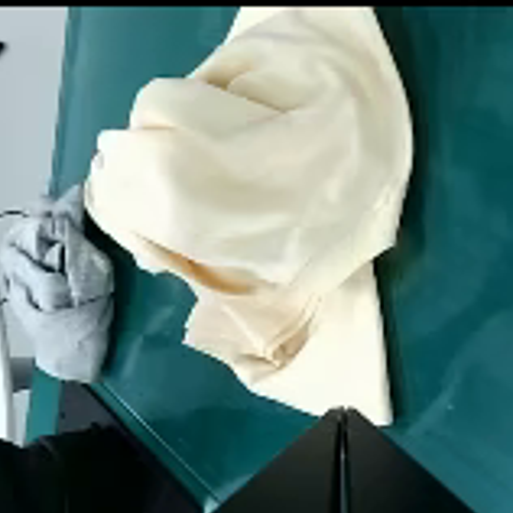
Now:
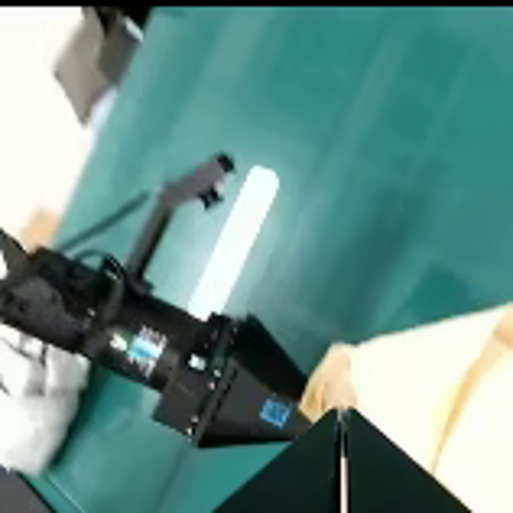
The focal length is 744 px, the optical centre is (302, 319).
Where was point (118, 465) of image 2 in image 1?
[158, 367]
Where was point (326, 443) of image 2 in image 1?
on the gripper
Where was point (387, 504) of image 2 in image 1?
on the gripper
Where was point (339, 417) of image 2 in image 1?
on the gripper
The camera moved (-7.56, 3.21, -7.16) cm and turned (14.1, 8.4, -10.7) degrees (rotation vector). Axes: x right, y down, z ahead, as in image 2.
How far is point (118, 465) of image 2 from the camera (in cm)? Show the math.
Match in image 1: (158, 367)
Lens distortion: small
Without the rotation = (158, 367) rotated by (-14.1, -8.4, 10.7) degrees = (6, 522)
Shift in x = 6 - 118 = -112 px
Pixels from centre = 6 - 302 = -296 px
Depth = (focal length × move right - pixels from centre × move ahead) / shift = (744 × (-7.56) - (-296) × (-7.16)) / (-112) = (-5624.64 - 2119.36) / (-112) = -7744 / (-112) = 69.1 cm
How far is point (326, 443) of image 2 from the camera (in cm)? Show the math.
Match in image 1: it moves with the camera, so can't triangulate
Depth by eye ≈ 14.6 cm
